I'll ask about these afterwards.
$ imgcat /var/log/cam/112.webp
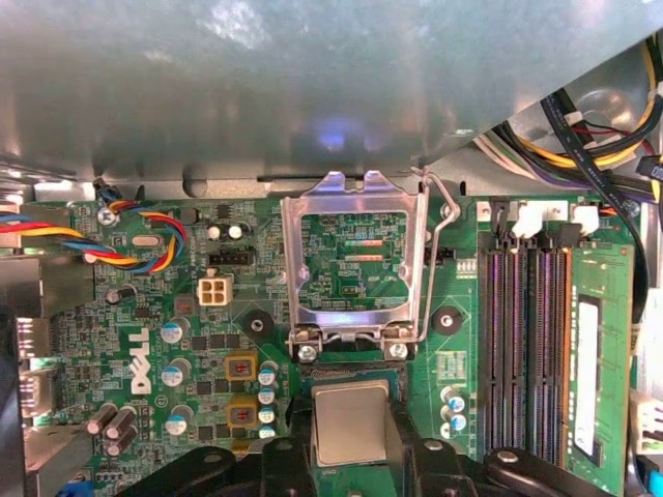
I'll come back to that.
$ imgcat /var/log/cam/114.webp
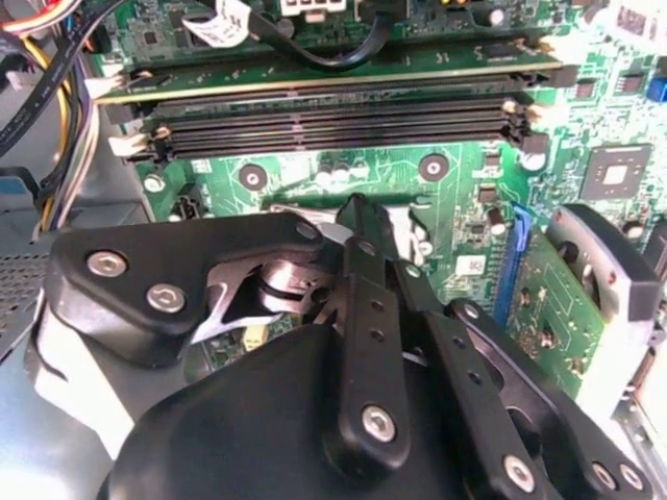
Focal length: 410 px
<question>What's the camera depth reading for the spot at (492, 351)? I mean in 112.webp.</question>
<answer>Around 16.4 cm.</answer>
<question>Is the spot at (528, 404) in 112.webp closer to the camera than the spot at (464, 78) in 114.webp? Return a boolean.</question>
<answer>False</answer>
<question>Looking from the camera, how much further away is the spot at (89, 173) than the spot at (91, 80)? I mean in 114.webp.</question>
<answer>Around 5.3 cm.</answer>
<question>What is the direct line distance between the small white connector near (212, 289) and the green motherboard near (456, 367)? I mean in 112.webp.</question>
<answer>Around 10.2 cm.</answer>
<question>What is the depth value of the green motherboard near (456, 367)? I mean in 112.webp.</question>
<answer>Around 16.7 cm.</answer>
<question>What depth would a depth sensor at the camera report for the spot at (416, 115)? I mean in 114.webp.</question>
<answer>Around 15.2 cm.</answer>
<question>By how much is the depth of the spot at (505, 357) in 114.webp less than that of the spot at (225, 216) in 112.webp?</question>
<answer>5.5 cm.</answer>
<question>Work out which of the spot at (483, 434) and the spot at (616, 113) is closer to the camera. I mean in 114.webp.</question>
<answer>The spot at (483, 434).</answer>
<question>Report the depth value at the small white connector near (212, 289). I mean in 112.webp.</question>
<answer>Around 14.8 cm.</answer>
